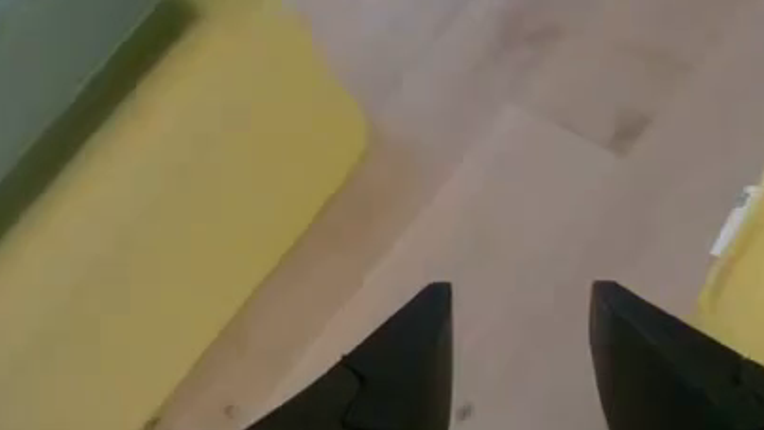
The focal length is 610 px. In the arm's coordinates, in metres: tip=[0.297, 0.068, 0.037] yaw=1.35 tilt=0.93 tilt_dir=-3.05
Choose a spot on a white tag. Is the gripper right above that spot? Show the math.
White tag: pixel (751, 192)
Spot straight below the gripper: (593, 384)
Error right in the image: about 0.046 m
Error up in the image: about 0.044 m
Image right, in the arm's axes = (cos(yaw), sin(yaw)) = (cos(1.35), sin(1.35)) = (0.219, 0.976)
Image up, in the arm's axes = (-sin(yaw), cos(yaw)) = (-0.976, 0.219)
Move = error right * image right + error up * image up = 0.046 * (0.219, 0.976) + 0.044 * (-0.976, 0.219) = (-0.033, 0.055) m
New position = tip + move = (0.297, 0.068) + (-0.033, 0.055) = (0.264, 0.123) m
Distance to move = sqrt((-0.033)^2 + 0.055^2) = 0.064 m
Lined up (within 0.02 m)? 0.064 >= 0.02, so no
